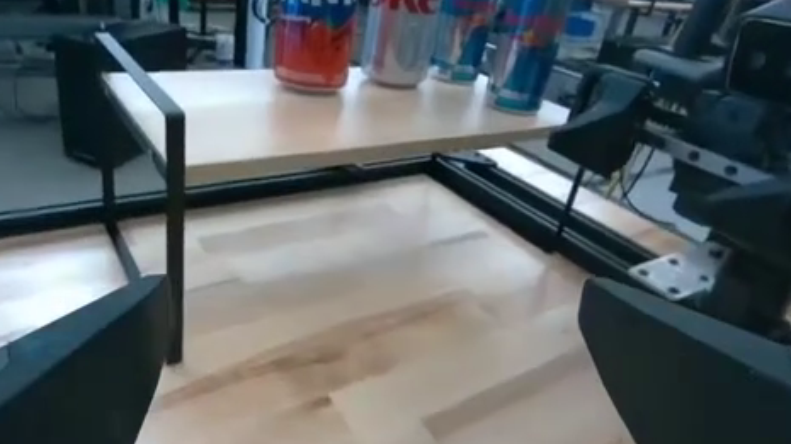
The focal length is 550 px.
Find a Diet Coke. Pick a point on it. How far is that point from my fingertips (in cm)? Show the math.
Where the fingertips would meet: pixel (379, 301), depth ≈ 11.0 cm
Diet Coke: pixel (400, 16), depth ≈ 50.0 cm
Forward = object depth − fingertip depth = 50.0 − 11.0 = 39.0 cm
Right of the fingertips ≈ 5.5 cm
Down from the fingertips ≈ -19.1 cm
Total distance = √(forward² + right² + down²) = √(39.0² + 5.5² + (-19.1)²) = 43.8 cm
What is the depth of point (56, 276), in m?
0.458
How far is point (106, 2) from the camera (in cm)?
298.5
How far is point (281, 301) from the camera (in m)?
0.466
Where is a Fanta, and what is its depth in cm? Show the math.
Location: (318, 12)
Edges: (280, 10), (353, 16)
Size in pixels = √((353 − 280)² + (16 − 10)²) = 73 px
Physical size ≈ 6.1 cm
Depth = focal length × physical size / size in pixels = 550 × 6.1 / 73 = 46.0 cm
